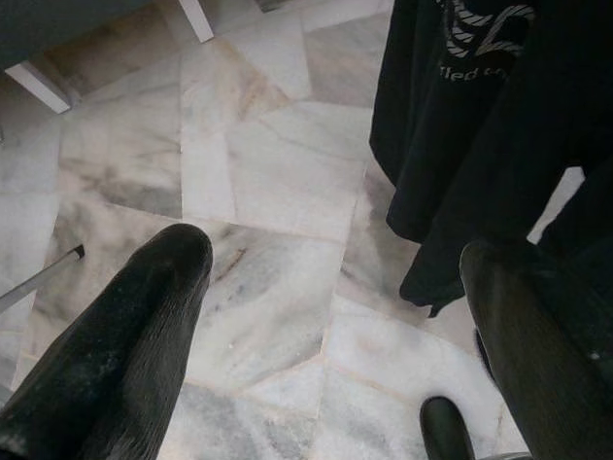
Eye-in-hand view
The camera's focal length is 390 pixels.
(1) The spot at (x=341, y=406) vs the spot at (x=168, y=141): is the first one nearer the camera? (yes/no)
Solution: yes
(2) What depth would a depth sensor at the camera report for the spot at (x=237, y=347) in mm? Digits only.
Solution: 687
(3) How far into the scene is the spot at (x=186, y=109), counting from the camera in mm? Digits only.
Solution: 868
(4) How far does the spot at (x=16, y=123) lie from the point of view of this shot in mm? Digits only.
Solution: 925
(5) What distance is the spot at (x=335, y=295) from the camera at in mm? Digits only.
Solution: 691
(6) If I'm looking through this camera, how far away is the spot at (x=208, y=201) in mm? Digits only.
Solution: 788
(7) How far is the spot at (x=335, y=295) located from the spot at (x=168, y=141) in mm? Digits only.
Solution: 493
